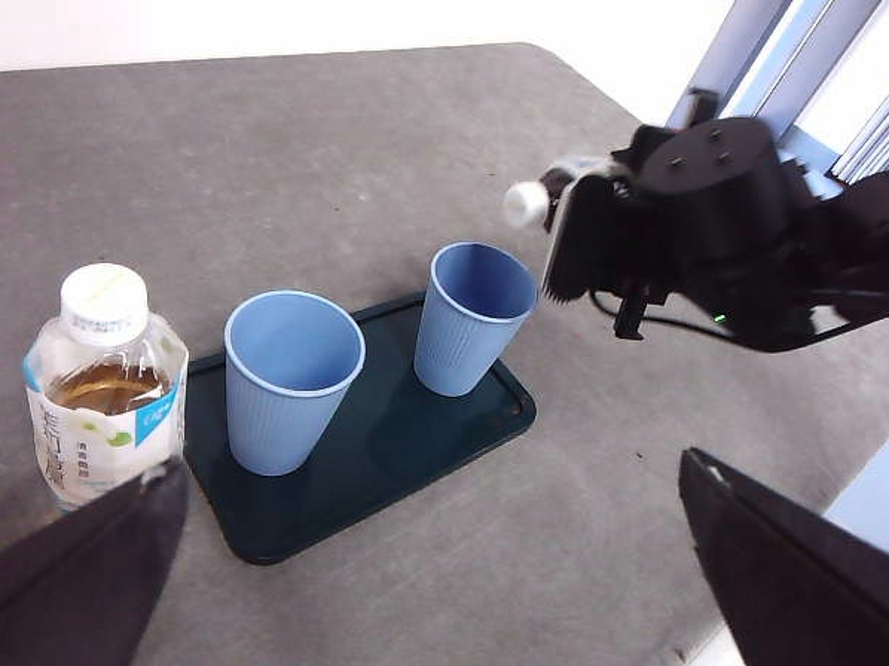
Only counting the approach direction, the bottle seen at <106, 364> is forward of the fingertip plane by 14.6 cm.
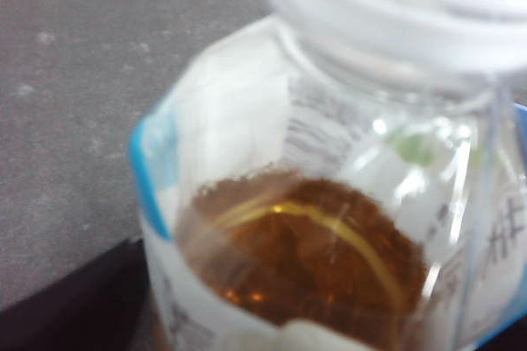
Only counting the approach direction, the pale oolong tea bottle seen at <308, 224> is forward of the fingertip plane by 13.1 cm.
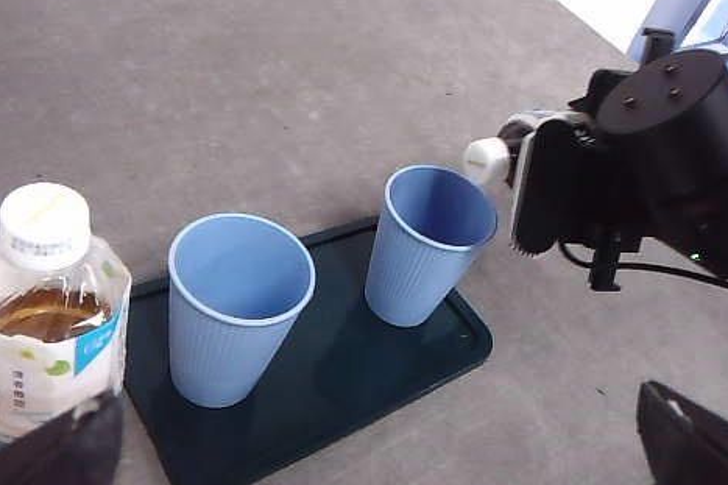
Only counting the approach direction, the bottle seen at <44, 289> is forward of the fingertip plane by 14.5 cm.
